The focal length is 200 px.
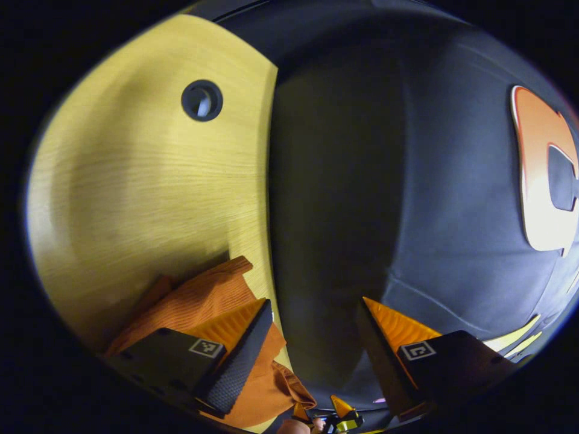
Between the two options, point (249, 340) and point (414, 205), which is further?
point (414, 205)

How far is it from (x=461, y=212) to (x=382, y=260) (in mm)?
99

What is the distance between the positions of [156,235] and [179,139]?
9.4 centimetres

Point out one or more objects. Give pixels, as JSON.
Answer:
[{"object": "wooden table", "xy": [136, 181]}, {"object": "orange ribbed garment", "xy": [202, 295]}]

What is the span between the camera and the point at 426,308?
0.514ft

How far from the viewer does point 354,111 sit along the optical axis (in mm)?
169

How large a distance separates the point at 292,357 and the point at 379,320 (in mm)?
485

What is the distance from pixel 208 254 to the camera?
0.635 ft

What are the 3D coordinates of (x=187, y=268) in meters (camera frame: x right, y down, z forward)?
(-0.104, 0.056, 0.167)

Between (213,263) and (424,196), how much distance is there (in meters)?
0.229

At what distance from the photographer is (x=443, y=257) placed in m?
0.143

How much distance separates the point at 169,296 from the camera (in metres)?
0.127

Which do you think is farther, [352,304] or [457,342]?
[352,304]

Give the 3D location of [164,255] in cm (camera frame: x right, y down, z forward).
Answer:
(-11.3, 3.7, 14.3)

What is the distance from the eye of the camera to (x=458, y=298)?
139mm

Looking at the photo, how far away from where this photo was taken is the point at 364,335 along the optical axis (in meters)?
0.103

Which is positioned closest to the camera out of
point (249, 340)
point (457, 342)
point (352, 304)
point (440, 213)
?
point (457, 342)

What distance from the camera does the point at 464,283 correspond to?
13.4 cm
